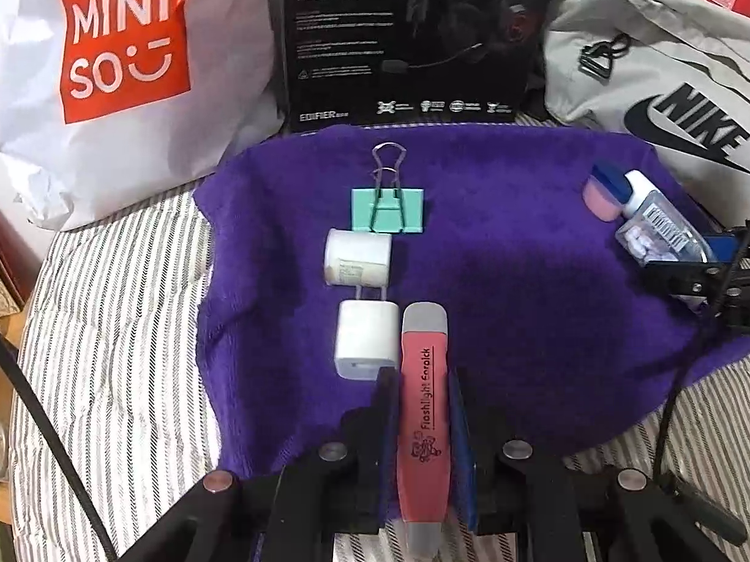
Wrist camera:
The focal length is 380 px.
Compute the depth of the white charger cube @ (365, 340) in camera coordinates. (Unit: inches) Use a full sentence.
From the viewpoint of this photo, the white charger cube @ (365, 340) is 6.1 in away.

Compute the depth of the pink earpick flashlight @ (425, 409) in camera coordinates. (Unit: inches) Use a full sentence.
From the viewpoint of this photo, the pink earpick flashlight @ (425, 409) is 4.3 in away.

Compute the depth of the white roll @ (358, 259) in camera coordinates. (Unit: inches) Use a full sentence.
From the viewpoint of this photo, the white roll @ (358, 259) is 7.0 in away.

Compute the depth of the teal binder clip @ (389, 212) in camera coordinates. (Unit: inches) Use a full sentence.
From the viewpoint of this photo, the teal binder clip @ (389, 212) is 8.5 in away.

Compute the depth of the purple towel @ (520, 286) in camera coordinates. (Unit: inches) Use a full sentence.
From the viewpoint of this photo, the purple towel @ (520, 286) is 8.3 in away.

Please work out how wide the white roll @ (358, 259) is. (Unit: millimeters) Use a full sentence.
From the image, the width of the white roll @ (358, 259) is estimated at 31 mm.

